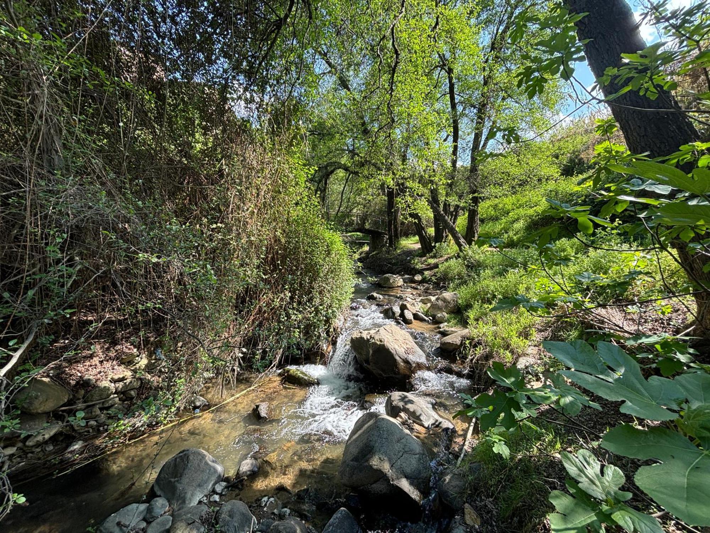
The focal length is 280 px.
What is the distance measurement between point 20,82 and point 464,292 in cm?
723

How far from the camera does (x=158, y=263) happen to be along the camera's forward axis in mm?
2797

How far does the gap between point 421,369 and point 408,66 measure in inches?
267

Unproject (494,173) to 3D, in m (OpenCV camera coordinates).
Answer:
(4.52, -2.99, 9.16)

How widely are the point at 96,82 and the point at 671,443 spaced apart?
3482mm

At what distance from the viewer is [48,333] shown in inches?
104

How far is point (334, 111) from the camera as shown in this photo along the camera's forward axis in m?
7.38

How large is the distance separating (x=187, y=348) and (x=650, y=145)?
4.30 metres

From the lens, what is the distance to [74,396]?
2.85 meters

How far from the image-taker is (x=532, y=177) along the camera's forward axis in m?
9.34

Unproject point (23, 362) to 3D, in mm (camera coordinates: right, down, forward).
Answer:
(-2921, 843, 2494)

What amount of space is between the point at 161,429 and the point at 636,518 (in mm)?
4184

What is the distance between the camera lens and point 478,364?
171 inches

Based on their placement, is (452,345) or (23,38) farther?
(452,345)

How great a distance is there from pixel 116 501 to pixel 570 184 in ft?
38.0

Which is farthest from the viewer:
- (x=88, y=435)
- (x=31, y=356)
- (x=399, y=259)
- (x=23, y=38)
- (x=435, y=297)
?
(x=399, y=259)

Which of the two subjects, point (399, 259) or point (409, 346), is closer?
point (409, 346)

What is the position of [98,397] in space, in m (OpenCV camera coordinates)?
(-2.66, 1.36, 2.93)

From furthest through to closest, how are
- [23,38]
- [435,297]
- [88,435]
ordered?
[435,297] → [88,435] → [23,38]

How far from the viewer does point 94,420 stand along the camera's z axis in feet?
9.59

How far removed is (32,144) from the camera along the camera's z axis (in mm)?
2088

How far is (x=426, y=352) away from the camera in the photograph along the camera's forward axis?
17.2 feet

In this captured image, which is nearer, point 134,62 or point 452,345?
point 134,62
